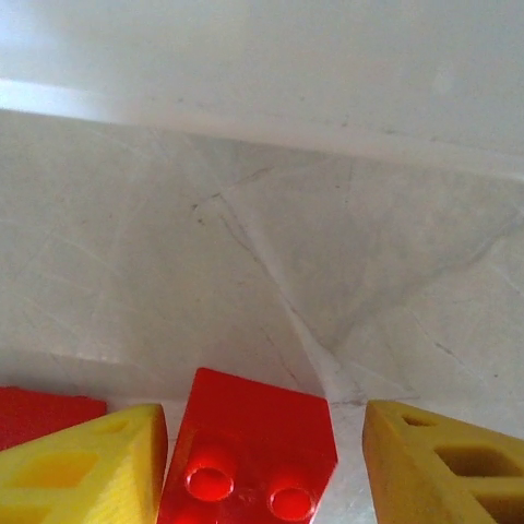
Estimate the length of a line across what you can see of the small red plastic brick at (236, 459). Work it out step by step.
True size ≈ 3.1 cm
Edges: (175, 444), (328, 483)
Size in pixels = √((328 - 175)² + (483 - 444)²) = 158 px
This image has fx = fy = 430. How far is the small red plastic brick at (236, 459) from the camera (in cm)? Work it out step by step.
Distance = focal length · true size / size in pixels = 430 · 3.1 / 158 = 8.4 cm
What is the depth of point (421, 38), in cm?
7.5
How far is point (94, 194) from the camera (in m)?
0.086
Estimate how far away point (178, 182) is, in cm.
8.5
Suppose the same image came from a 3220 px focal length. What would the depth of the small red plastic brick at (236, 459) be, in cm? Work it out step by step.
Distance = focal length · true size / size in pixels = 3220 · 3.1 / 158 = 63.2 cm
